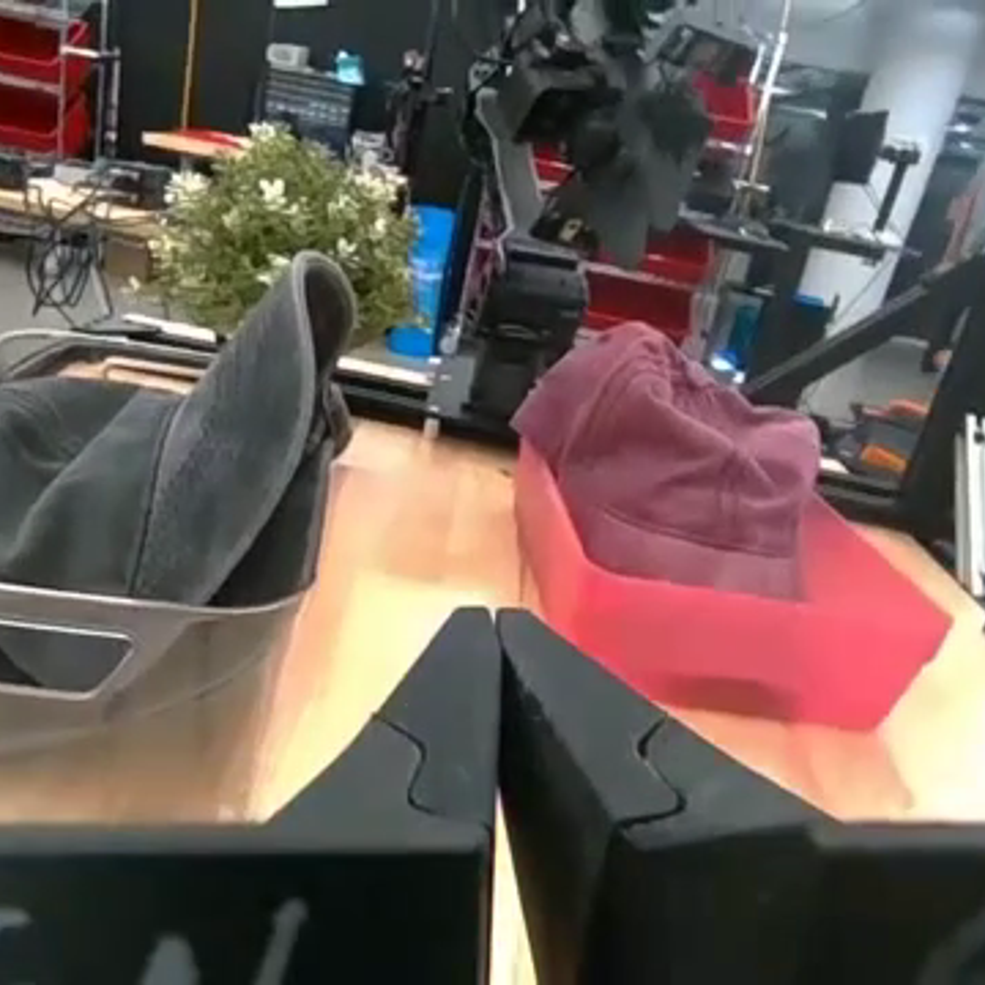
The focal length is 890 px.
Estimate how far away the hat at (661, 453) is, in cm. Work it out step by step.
Actual size ≈ 17.1 cm
Edges: (521, 433), (816, 477)
Apparent size = √((816 - 521)² + (477 - 433)²) = 298 px
Distance from the camera = focal length × actual size / apparent size = 890 × 17.1 / 298 = 51.1 cm
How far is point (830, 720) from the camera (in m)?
0.454
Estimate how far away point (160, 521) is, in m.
0.294
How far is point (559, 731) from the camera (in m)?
0.074
